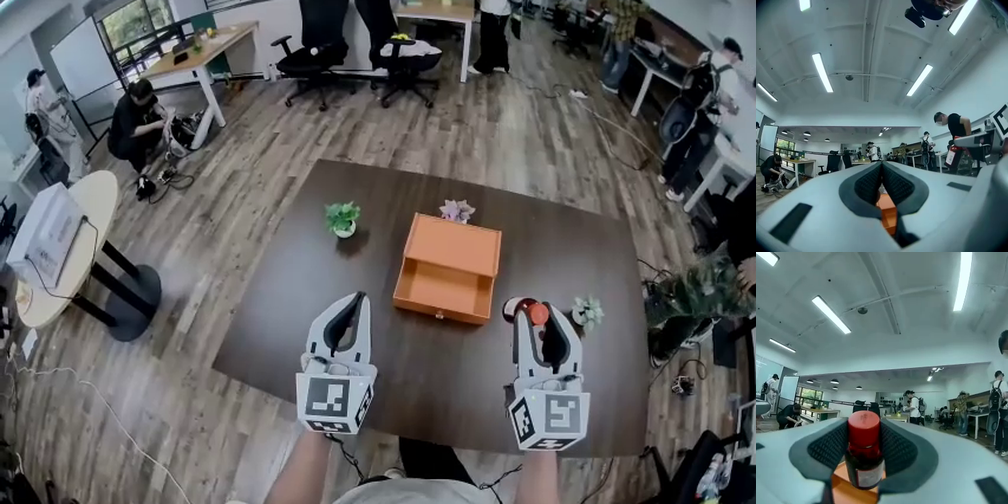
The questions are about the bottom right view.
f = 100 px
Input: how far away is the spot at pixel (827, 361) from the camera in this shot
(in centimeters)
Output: 399.2 cm.
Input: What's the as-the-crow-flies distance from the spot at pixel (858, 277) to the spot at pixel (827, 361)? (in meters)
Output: 3.461 m.
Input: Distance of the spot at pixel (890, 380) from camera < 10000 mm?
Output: Yes.
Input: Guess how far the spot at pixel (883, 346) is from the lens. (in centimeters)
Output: 331.8 cm.
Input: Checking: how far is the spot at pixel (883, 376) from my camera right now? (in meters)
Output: 5.488 m.
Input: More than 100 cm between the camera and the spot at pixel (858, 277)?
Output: Yes.
